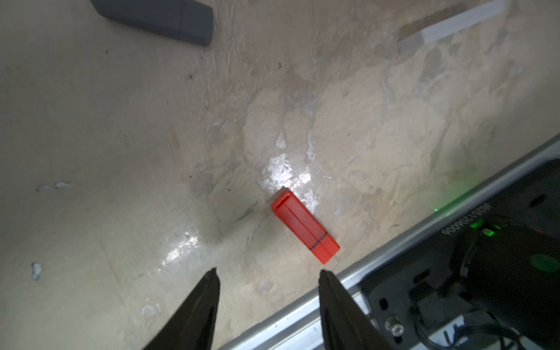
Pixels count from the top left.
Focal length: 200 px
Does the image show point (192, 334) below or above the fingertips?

Point (192, 334) appears below the fingertips in the image.

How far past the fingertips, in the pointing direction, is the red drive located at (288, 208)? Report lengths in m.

The red drive: 0.040m.

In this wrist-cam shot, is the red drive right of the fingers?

yes

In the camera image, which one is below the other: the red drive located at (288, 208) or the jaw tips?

The jaw tips appear below the red drive located at (288, 208) in the camera image.

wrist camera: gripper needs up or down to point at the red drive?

Up, in its own frame.

